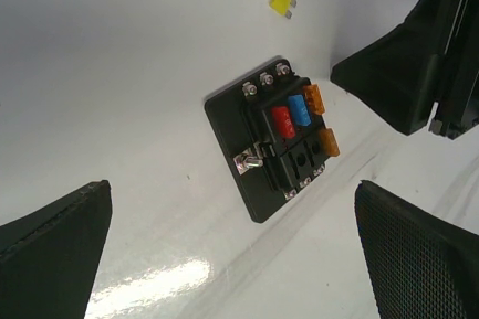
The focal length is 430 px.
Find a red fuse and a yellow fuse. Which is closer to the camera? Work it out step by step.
Red fuse: pixel (280, 113), depth ≈ 25.1 cm
Yellow fuse: pixel (282, 2), depth ≈ 28.6 cm
Compare the depths: 25.1 < 28.6
Closer to the camera: red fuse
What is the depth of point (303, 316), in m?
0.31
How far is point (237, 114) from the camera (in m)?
0.26
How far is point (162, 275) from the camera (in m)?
0.24
